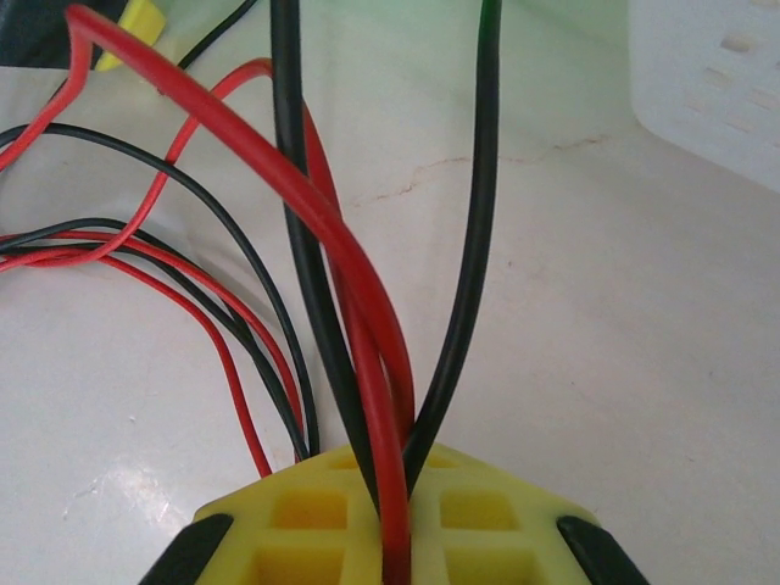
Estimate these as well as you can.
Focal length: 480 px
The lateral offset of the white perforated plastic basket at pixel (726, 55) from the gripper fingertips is 7 cm to the right.
